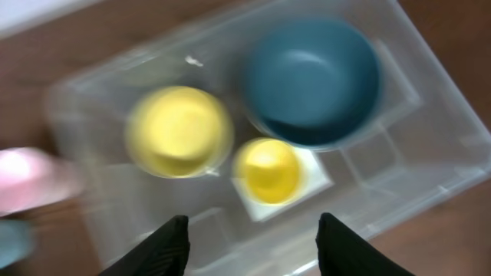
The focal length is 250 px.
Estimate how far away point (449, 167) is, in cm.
37.4
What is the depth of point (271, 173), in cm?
28.8
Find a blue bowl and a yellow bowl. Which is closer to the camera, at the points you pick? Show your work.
Blue bowl: at (312, 80), depth ≈ 35.2 cm
Yellow bowl: at (268, 167), depth ≈ 28.9 cm
Comparison: 28.9 < 35.2
Closer: yellow bowl
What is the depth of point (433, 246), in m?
0.354
